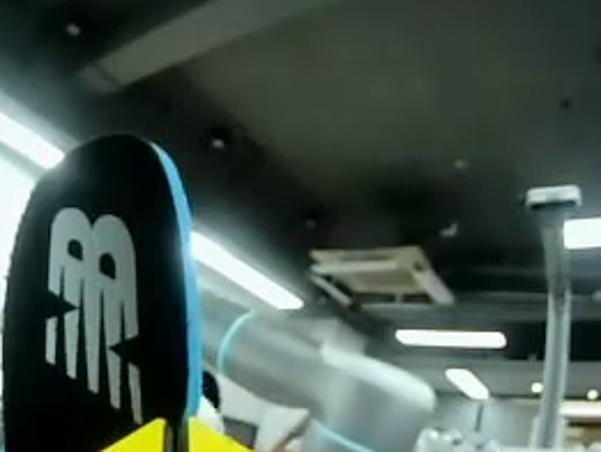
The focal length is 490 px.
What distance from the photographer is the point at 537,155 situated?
3150mm

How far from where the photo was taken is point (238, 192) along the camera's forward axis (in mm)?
4273

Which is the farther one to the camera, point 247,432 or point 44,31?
point 247,432

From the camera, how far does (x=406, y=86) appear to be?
2927 mm

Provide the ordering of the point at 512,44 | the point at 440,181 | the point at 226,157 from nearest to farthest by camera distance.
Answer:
the point at 512,44, the point at 440,181, the point at 226,157

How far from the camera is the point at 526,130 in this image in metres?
2.968

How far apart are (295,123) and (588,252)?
269.6 centimetres

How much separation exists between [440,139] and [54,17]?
2793mm

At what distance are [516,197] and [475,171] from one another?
0.467 metres

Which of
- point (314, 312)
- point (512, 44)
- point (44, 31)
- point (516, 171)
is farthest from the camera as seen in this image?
point (314, 312)

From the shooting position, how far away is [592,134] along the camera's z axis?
110.15 inches

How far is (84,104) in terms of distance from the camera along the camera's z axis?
10.298 ft

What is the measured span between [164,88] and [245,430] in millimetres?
3144

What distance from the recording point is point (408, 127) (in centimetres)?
328.2

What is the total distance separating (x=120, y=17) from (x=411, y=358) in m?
5.256

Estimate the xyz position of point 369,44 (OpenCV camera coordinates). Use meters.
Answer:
(0.440, -1.035, 2.690)

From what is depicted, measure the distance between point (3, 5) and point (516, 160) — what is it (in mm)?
3710

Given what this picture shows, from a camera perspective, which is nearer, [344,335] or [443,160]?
[443,160]

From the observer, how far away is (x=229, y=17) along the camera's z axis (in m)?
2.271

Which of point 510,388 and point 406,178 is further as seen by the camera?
point 510,388

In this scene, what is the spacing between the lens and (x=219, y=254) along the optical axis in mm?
3996

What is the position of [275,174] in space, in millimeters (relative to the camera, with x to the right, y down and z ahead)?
(-214, -447, 4215)

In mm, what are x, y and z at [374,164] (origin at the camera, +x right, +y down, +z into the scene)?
(588, -471, 3783)
